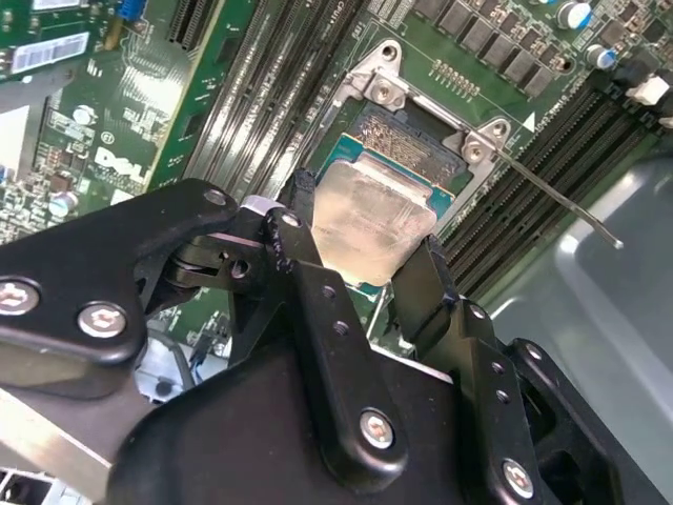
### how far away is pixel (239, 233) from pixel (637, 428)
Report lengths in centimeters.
I'd say 14.5 centimeters.

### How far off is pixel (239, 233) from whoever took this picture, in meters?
Looks like 0.107 meters.

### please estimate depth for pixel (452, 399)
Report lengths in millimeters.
Roughly 87 millimeters.

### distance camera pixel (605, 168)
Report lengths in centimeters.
The depth is 18.1 centimeters.

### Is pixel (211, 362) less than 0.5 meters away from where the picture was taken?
yes

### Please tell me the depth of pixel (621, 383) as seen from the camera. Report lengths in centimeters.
14.9 centimeters or so.

